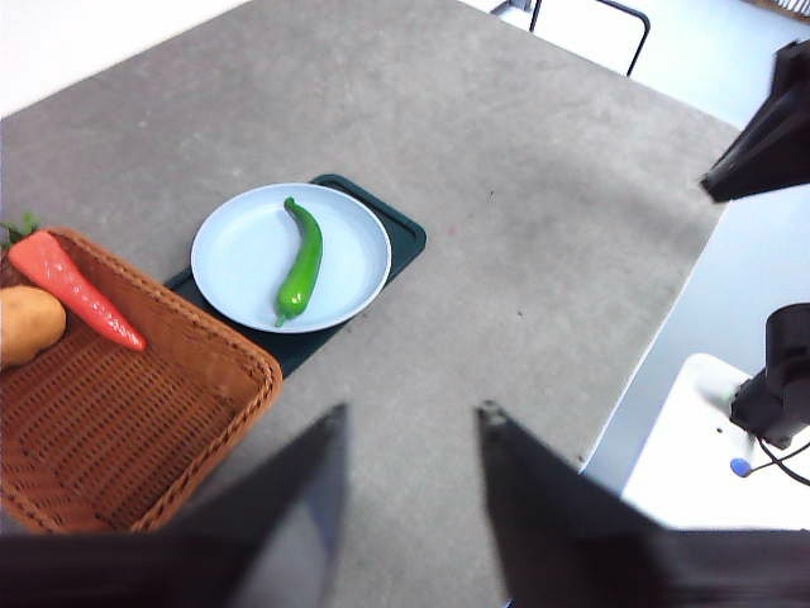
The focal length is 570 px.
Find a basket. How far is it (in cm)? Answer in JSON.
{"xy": [114, 431], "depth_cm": 47.9}
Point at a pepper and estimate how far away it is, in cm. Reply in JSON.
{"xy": [296, 290], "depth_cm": 56.9}
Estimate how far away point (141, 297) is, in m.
0.51
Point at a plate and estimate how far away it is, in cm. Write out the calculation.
Position in the image: (246, 246)
Edges: (191, 258), (390, 258)
Size in the image = 390 - 191 = 199 px
Physical size ~ 20.4 cm
Distance from the camera = focal length * physical size / size in the image = 570 * 20.4 / 199 = 58.4 cm
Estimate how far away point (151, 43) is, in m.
0.83
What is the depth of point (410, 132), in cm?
77.5
